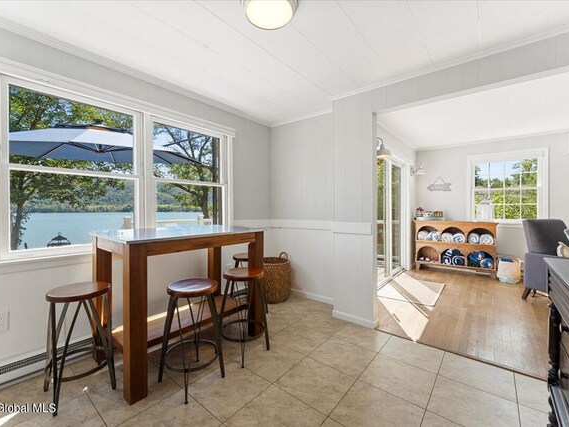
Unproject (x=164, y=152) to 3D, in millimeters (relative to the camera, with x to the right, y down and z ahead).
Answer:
(-1254, -635, 2710)

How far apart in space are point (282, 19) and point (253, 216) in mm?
2415

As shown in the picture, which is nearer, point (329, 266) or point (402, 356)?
point (402, 356)

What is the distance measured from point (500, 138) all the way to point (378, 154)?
3.12 m

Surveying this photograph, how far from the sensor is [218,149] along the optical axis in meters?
3.29

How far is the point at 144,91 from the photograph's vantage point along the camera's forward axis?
247 cm

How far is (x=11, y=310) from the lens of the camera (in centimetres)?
176

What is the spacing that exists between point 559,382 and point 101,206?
314 centimetres

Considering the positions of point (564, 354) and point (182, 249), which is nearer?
point (564, 354)

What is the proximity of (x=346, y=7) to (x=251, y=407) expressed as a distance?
2495 mm

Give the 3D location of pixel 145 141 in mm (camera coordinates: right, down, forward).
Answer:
(-1352, -698, 2517)

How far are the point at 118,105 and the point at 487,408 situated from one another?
3492mm

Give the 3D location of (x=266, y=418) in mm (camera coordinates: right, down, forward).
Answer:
(-106, 1167, 1505)

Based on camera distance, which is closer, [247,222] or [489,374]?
[489,374]

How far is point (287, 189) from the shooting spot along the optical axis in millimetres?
3791

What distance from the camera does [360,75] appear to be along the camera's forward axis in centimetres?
248

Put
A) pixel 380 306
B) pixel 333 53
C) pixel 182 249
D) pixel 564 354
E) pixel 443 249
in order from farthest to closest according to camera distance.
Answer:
1. pixel 443 249
2. pixel 380 306
3. pixel 333 53
4. pixel 182 249
5. pixel 564 354

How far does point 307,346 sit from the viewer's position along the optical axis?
231 centimetres

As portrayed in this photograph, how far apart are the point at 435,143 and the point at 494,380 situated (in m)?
4.40

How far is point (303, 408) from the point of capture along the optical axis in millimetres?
1593

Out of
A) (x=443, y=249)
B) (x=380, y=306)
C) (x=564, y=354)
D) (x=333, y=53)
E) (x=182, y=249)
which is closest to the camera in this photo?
(x=564, y=354)

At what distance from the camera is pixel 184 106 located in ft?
9.18

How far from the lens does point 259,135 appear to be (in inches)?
149
